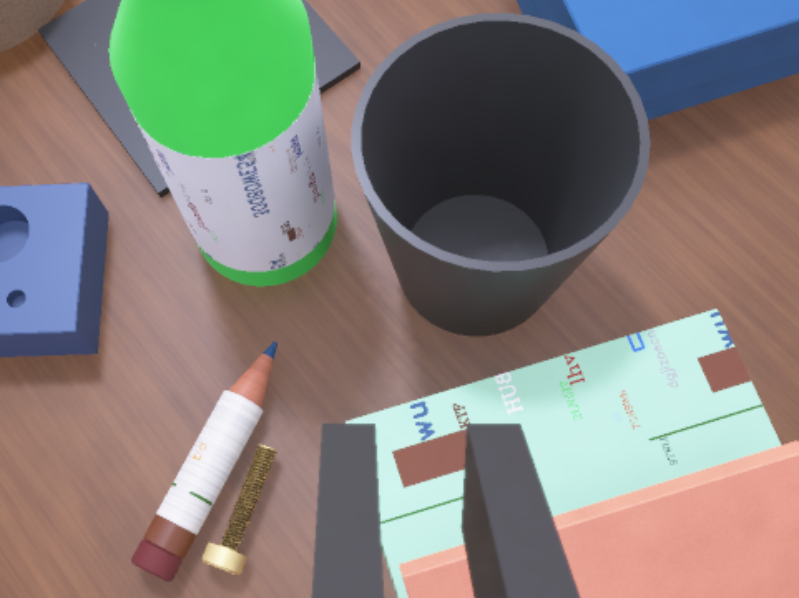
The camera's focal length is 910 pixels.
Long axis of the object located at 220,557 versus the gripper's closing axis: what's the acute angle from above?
around 70°
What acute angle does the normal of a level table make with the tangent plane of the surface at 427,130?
around 8°
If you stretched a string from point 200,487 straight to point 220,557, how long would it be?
around 1 in
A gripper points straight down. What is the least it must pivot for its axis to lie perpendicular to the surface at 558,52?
around 81°
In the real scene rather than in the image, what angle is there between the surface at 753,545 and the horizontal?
around 40°
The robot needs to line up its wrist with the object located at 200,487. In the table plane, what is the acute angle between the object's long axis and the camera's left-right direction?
around 65°
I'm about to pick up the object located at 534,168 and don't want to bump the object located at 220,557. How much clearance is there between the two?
around 3 in
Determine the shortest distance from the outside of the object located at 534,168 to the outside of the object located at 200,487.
around 2 in
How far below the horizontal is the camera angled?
around 68°
